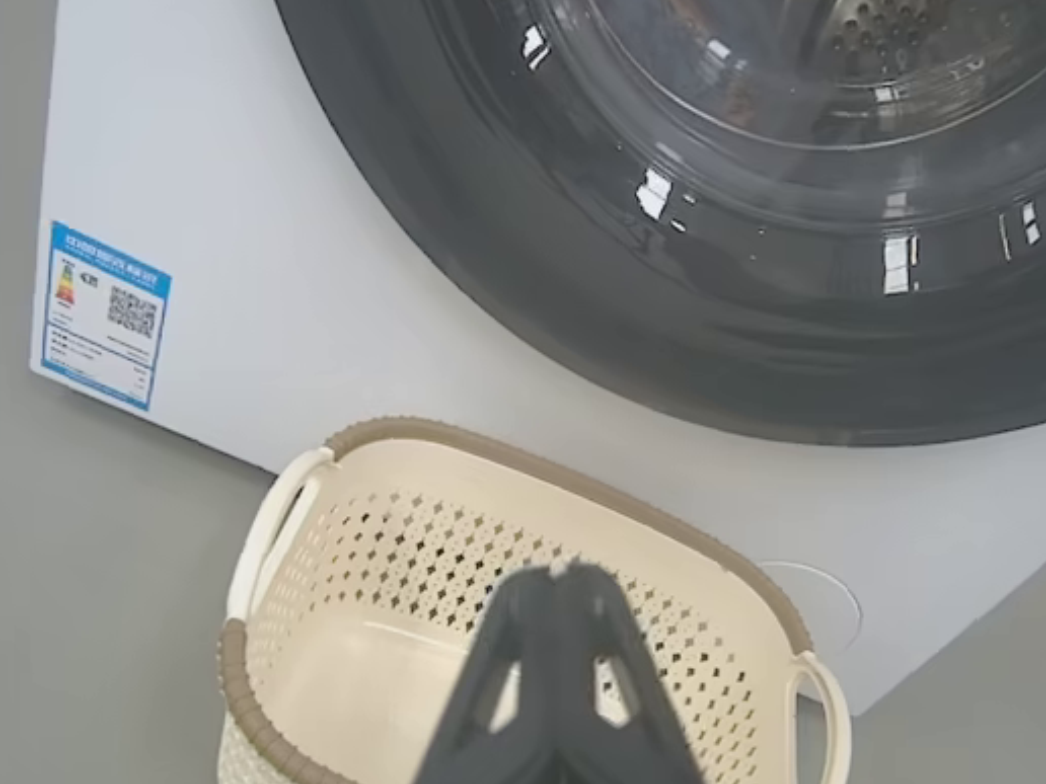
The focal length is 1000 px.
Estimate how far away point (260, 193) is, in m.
0.468
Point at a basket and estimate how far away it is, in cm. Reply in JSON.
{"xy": [420, 507], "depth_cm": 53.3}
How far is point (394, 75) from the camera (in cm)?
39.5
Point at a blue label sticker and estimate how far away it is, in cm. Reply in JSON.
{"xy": [106, 290], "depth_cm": 51.7}
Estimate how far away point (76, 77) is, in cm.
44.5
